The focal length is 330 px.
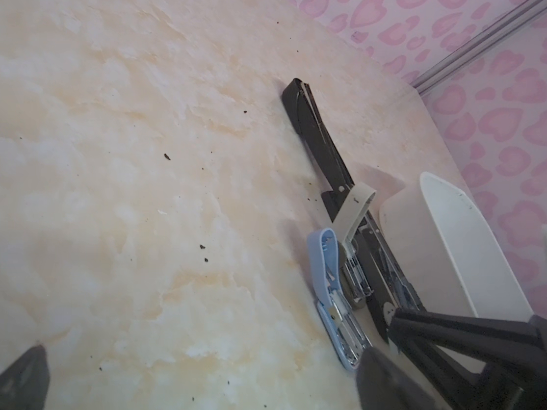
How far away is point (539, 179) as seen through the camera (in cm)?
79.0

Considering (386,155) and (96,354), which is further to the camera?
(386,155)

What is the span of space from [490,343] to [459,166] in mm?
715

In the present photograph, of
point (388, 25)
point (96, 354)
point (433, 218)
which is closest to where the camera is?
point (96, 354)

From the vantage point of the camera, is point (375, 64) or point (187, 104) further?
point (375, 64)

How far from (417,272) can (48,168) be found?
0.375 metres

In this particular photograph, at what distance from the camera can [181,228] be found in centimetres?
24.0

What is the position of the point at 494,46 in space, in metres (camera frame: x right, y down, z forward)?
(0.491, -0.345, 0.865)

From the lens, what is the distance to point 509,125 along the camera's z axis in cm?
83.0

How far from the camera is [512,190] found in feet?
2.675

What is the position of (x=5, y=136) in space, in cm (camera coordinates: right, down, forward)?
(-16.5, -3.9, 17.0)

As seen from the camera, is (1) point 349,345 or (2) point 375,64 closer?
(1) point 349,345

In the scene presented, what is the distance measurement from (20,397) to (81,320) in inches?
4.24

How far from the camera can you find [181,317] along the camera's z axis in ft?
0.700

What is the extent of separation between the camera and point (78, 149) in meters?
0.202

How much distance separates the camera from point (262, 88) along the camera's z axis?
406mm

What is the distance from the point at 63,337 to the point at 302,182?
276mm

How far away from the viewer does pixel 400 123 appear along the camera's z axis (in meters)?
0.706

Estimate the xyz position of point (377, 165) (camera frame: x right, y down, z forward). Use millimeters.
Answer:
(149, -59, 543)

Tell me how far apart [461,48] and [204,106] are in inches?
31.48

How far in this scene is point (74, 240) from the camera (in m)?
0.180

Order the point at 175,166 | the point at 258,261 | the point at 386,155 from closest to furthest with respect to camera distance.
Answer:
1. the point at 175,166
2. the point at 258,261
3. the point at 386,155

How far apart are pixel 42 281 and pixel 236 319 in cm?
13.3
